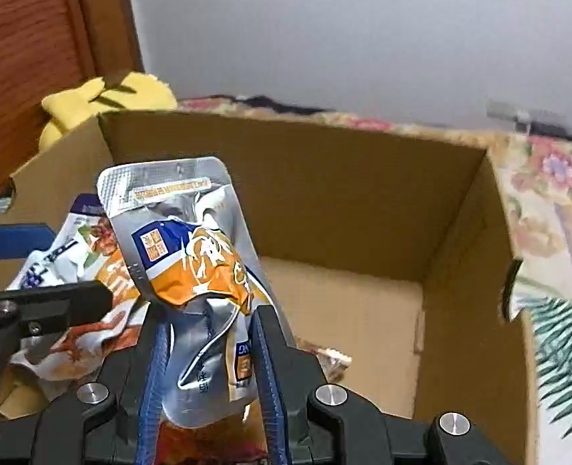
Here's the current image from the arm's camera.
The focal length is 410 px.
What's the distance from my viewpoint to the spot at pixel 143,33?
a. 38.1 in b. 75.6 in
b. 75.6 in

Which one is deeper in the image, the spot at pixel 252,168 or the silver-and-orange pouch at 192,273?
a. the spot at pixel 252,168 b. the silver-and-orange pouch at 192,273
a. the spot at pixel 252,168

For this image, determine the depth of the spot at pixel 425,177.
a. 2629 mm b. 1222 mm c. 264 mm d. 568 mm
c. 264 mm

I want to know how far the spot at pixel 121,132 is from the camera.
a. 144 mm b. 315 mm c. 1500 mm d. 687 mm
b. 315 mm

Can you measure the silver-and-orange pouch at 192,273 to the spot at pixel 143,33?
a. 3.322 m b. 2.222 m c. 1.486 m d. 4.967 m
b. 2.222 m

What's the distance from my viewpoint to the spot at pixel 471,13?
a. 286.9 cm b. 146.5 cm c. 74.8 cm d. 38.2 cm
b. 146.5 cm

